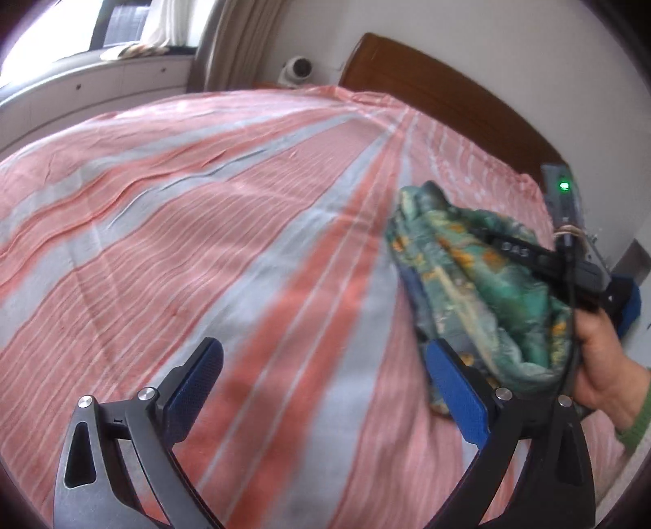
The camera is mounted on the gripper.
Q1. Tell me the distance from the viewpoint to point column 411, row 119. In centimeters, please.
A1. 116.4 centimeters

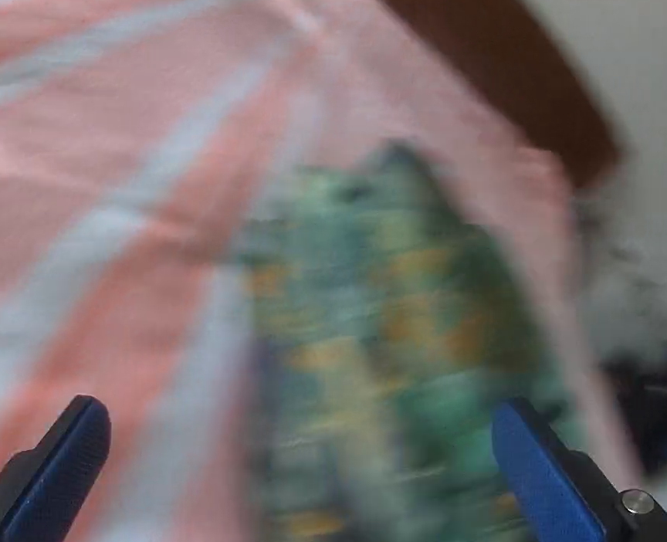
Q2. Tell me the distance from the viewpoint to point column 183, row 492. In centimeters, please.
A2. 14.0 centimeters

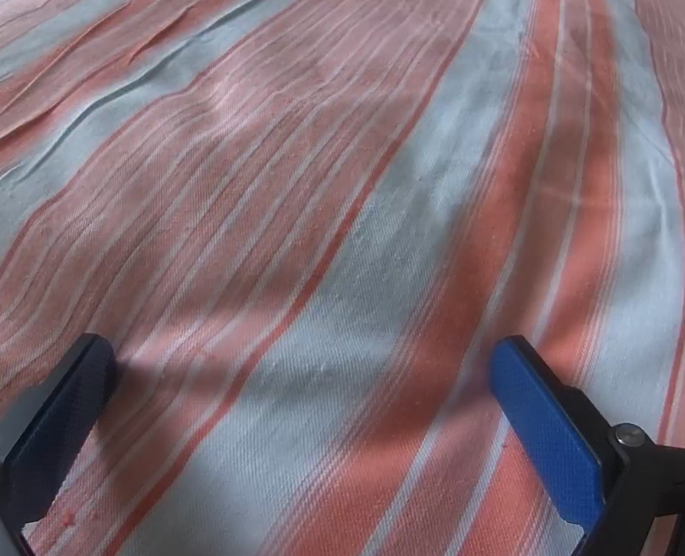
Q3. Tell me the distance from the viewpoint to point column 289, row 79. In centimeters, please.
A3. 14.1 centimeters

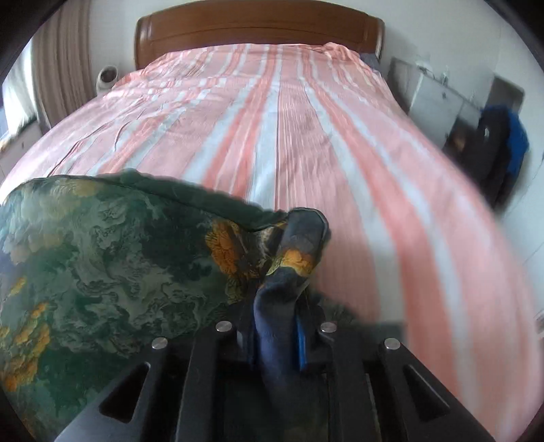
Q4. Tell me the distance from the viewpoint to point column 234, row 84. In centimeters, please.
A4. 55.8 centimeters

